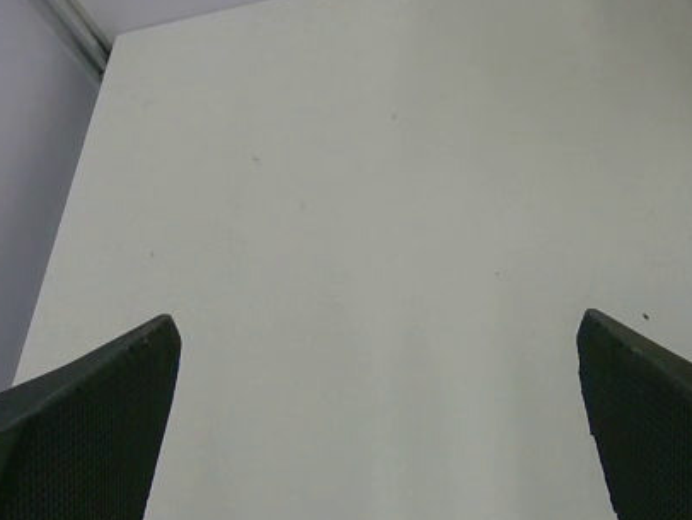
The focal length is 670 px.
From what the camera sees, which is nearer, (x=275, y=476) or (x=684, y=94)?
(x=275, y=476)

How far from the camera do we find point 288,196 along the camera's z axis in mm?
571

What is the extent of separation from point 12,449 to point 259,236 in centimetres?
47.5

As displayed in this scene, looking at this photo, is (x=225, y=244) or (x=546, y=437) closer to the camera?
(x=546, y=437)

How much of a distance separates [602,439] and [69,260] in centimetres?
56.2

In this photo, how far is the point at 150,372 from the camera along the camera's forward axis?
133mm

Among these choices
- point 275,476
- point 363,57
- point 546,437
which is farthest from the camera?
point 363,57

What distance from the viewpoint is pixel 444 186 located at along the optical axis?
52.9 centimetres

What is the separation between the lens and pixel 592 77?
540mm

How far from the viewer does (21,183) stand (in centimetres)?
65.4

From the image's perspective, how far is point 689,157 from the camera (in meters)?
0.48

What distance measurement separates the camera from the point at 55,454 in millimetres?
96

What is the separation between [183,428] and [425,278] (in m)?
0.20

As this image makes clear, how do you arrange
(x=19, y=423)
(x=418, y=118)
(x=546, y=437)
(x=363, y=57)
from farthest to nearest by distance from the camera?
1. (x=363, y=57)
2. (x=418, y=118)
3. (x=546, y=437)
4. (x=19, y=423)

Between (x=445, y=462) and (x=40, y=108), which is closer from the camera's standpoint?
(x=445, y=462)

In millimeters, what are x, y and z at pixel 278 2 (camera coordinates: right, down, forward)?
(-71, -275, 709)

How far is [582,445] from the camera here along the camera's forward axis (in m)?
0.40

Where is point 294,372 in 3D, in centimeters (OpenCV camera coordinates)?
(-3.7, 8.1, 48.5)

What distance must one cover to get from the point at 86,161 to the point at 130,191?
0.256ft

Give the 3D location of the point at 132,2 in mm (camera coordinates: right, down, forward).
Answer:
(-230, -277, 721)

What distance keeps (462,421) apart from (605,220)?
17.8 centimetres

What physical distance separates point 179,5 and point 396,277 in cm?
42.4

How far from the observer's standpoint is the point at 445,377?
1.476 ft
